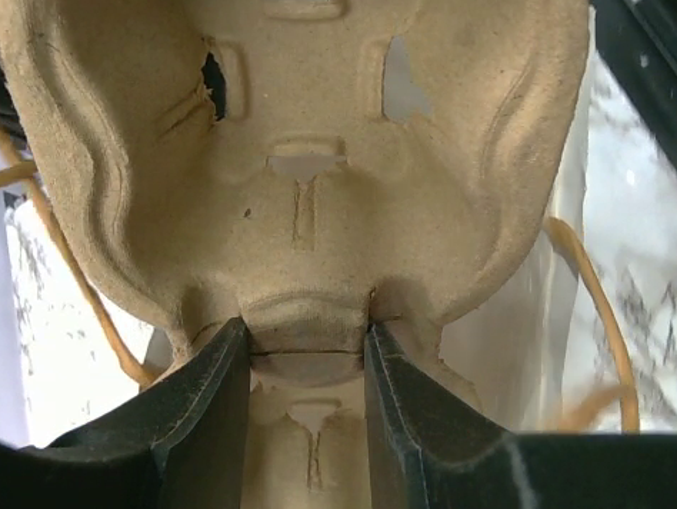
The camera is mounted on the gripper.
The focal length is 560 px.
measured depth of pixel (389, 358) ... 0.11 metres
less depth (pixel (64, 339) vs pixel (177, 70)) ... Pixel (177, 70)
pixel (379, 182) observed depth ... 0.15 metres
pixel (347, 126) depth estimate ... 0.15 metres
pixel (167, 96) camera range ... 0.13 metres
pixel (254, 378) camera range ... 0.15 metres
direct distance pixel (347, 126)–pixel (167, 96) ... 0.05 metres
